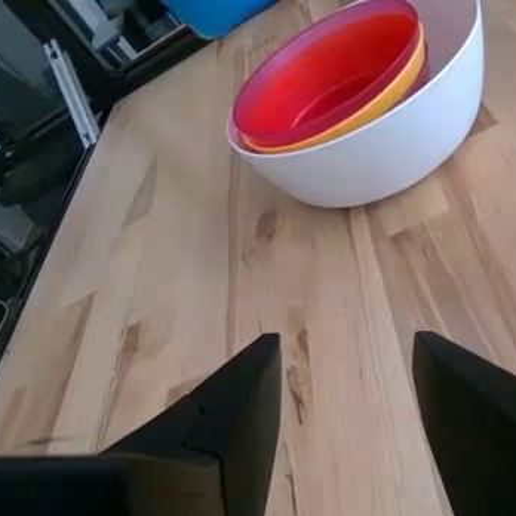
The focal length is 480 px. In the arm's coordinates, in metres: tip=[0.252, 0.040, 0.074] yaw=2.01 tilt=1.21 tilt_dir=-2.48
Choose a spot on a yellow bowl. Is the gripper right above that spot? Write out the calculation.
Yellow bowl: pixel (347, 125)
Spot straight below the gripper: (466, 489)
Gap right in the image ≈ -0.004 m
Gap up in the image ≈ 0.156 m
Image right, in the arm's axes = (cos(yaw), sin(yaw)) = (cos(2.01), sin(2.01)) = (-0.425, 0.905)
Image up, in the arm's axes = (-sin(yaw), cos(yaw)) = (-0.905, -0.425)
Move = gap right × image right + gap up × image up = -0.004 × (-0.425, 0.905) + 0.156 × (-0.905, -0.425) = (-0.139, -0.070) m
Goal = tip + move = (0.252, 0.040) + (-0.139, -0.070) = (0.113, -0.030) m
Length of the move = √((-0.139)² + (-0.070)²) = 0.156 m
Lined up (within 0.02 m)? 0.156 ≥ 0.02, so no
